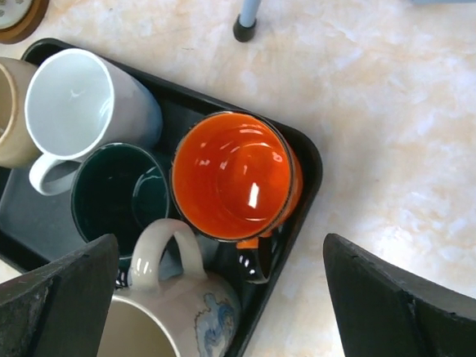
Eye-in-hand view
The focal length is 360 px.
Does moving the gripper forward 400 mm result in the fingertips stopping short of the black tray at x=21, y=223? Reply YES or NO.
NO.

In the photo, does the black tray at x=21, y=223 need to be moved right or left to come in line with the stationary gripper?
Right.

